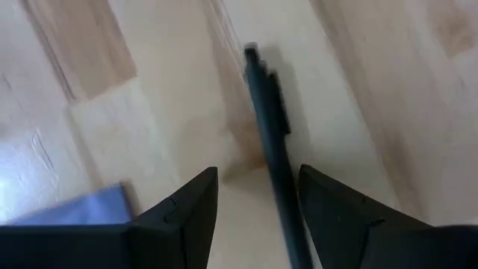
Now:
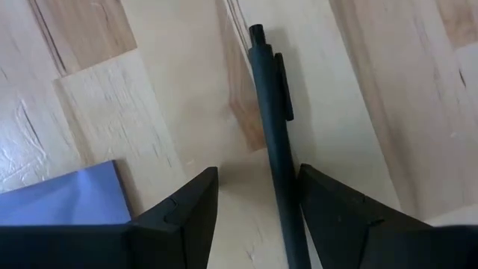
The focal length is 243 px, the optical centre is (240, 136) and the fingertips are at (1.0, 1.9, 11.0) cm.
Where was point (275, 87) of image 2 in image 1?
[270, 104]
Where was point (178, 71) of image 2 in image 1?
[177, 95]
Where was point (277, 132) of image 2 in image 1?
[275, 144]
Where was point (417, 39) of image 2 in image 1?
[411, 49]
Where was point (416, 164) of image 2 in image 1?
[416, 170]
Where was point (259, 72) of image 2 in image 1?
[255, 91]
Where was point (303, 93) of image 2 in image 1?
[299, 107]
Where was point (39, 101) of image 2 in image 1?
[52, 130]
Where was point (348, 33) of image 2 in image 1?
[340, 48]
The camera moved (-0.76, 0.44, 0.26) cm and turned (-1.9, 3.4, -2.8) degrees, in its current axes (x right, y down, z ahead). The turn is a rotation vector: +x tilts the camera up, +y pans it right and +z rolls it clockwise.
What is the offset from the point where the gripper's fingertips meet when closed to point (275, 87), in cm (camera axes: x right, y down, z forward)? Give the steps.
Match in image 1: (270, 104)
Lens distortion: small
With the camera's turn undone = (270, 104) rotated by (1.9, -3.4, 2.8) degrees = (257, 97)
Disparity in x = 257 - 275 = -18 px
Pixels from centre = 257 - 240 = 17 px
Depth = (focal length * move right - pixels from centre * move ahead) / disparity = (243 * (-0.76) - 17 * 0.26) / (-18) = (-184.68 - 4.42) / (-18) = -189.1 / (-18) = 10.5 cm
Right of the camera = (x - centre x) * depth / focal length = (275 - 240) * 10.5 / 243 = 1.5 cm
Down from the camera = (y - centre y) * depth / focal length = (87 - 136) * 10.5 / 243 = -2.1 cm
Offset = (right, down, depth) - fingertips = (1.5, -2.1, 10.5) - (1.0, 1.9, 11.0) = (0.5, -4.0, -0.5) cm
Would the fingertips close on that exact spot? no
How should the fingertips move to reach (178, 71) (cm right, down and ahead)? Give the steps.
Match in image 1: (177, 95)
Lens distortion: small
With the camera's turn undone = (177, 95) rotated by (1.9, -3.4, 2.8) degrees = (163, 82)
Disparity in x = 163 - 178 = -15 px
Pixels from centre = 163 - 240 = -77 px
Depth = (focal length * move right - pixels from centre * move ahead) / disparity = (243 * (-0.76) - (-77) * 0.26) / (-15) = (-184.68 - (-20.02)) / (-15) = -164.66 / (-15) = 11.0 cm
Right of the camera = (x - centre x) * depth / focal length = (178 - 240) * 11.0 / 243 = -2.8 cm
Down from the camera = (y - centre y) * depth / focal length = (71 - 136) * 11.0 / 243 = -2.9 cm
Offset = (right, down, depth) - fingertips = (-2.8, -2.9, 11.0) - (1.0, 1.9, 11.0) = (-3.8, -4.8, 0.0) cm
Would the fingertips close on that exact spot? no
